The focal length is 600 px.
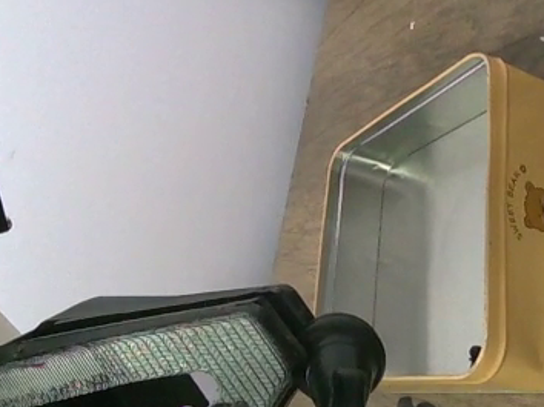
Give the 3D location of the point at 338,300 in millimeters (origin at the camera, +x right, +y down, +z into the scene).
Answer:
(51, 73, 449)

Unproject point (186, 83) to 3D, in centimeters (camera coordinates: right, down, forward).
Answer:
(-10.3, -14.6, 74.5)

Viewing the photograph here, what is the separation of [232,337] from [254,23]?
2.380ft

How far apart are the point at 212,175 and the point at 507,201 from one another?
19.18 inches

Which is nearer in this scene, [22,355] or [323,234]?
[22,355]

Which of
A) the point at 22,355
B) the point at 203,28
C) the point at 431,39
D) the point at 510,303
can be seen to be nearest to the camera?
the point at 22,355

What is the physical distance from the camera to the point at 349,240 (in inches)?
18.32

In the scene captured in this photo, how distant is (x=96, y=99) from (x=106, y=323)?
0.613 meters

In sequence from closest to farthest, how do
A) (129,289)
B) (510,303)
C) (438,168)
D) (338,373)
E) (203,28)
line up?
(338,373) < (510,303) < (438,168) < (129,289) < (203,28)

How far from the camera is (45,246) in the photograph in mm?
667

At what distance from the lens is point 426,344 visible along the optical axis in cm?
39.5

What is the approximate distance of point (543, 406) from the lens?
0.974 ft

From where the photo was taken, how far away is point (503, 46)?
40.4cm

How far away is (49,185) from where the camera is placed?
0.676 m

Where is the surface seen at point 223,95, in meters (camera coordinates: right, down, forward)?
(-0.059, -0.134, 0.761)

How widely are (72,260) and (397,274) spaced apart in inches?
15.26

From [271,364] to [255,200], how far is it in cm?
65.7

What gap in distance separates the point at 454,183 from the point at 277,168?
0.385 meters

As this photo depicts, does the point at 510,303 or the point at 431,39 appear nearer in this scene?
the point at 510,303

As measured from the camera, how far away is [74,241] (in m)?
0.679

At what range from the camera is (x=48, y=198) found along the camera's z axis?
26.51 inches

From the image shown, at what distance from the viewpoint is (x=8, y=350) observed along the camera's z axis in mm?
128

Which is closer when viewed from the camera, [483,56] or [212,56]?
[483,56]
